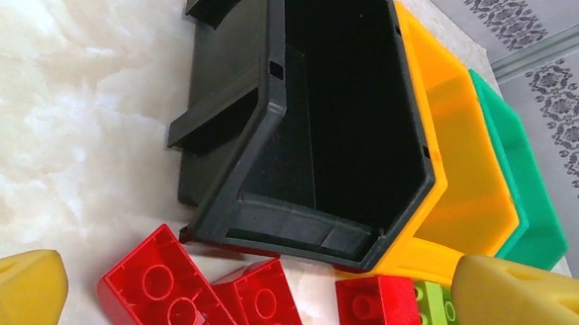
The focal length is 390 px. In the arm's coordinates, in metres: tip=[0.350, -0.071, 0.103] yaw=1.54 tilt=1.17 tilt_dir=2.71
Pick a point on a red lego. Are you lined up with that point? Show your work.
Red lego: at (157, 299)
Where the gripper would land if it went straight down: (127, 302)
Error right in the picture ≈ 0.011 m
Error up in the picture ≈ 0.001 m
Picture right, in the arm's axes = (cos(yaw), sin(yaw)) = (cos(1.54), sin(1.54)) = (0.031, 1.000)
Picture up, in the arm's axes = (-sin(yaw), cos(yaw)) = (-1.000, 0.031)
Move = error right · picture right + error up · picture up = 0.011 · (0.031, 1.000) + 0.001 · (-1.000, 0.031) = (-0.001, 0.011) m
New position = tip + move = (0.350, -0.071) + (-0.001, 0.011) = (0.349, -0.060) m
Distance to move = √((-0.001)² + 0.011²) = 0.011 m
Lined up (within 0.02 m)? 0.011 < 0.02, so yes
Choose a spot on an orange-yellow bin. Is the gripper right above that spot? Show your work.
Orange-yellow bin: at (465, 216)
Where the gripper would land if it went straight down: (127, 302)
Error right in the picture ≈ 0.245 m
Error up in the picture ≈ 0.081 m
Picture right, in the arm's axes = (cos(yaw), sin(yaw)) = (cos(1.54), sin(1.54)) = (0.031, 1.000)
Picture up, in the arm's axes = (-sin(yaw), cos(yaw)) = (-1.000, 0.031)
Move = error right · picture right + error up · picture up = 0.245 · (0.031, 1.000) + 0.081 · (-1.000, 0.031) = (-0.073, 0.248) m
New position = tip + move = (0.350, -0.071) + (-0.073, 0.248) = (0.277, 0.177) m
Distance to move = √((-0.073)² + 0.248²) = 0.259 m
Lined up (within 0.02 m)? 0.259 ≥ 0.02, so no
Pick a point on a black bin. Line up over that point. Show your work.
Black bin: at (300, 136)
Where the gripper would land if it went straight down: (127, 302)
Error right in the picture ≈ 0.112 m
Error up in the picture ≈ 0.119 m
Picture right, in the arm's axes = (cos(yaw), sin(yaw)) = (cos(1.54), sin(1.54)) = (0.031, 1.000)
Picture up, in the arm's axes = (-sin(yaw), cos(yaw)) = (-1.000, 0.031)
Move = error right · picture right + error up · picture up = 0.112 · (0.031, 1.000) + 0.119 · (-1.000, 0.031) = (-0.116, 0.116) m
New position = tip + move = (0.350, -0.071) + (-0.116, 0.116) = (0.234, 0.045) m
Distance to move = √((-0.116)² + 0.116²) = 0.164 m
Lined up to begin with (within 0.02 m)? 0.164 ≥ 0.02, so no
